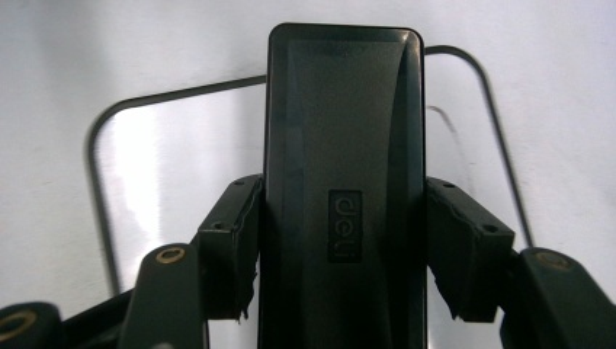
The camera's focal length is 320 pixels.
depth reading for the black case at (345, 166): 83 millimeters
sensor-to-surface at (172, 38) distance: 125 millimeters
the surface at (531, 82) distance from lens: 145 millimeters
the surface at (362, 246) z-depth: 81 millimeters
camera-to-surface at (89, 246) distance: 114 millimeters
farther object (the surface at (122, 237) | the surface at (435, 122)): the surface at (435, 122)
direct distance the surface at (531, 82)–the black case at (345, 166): 119 millimeters
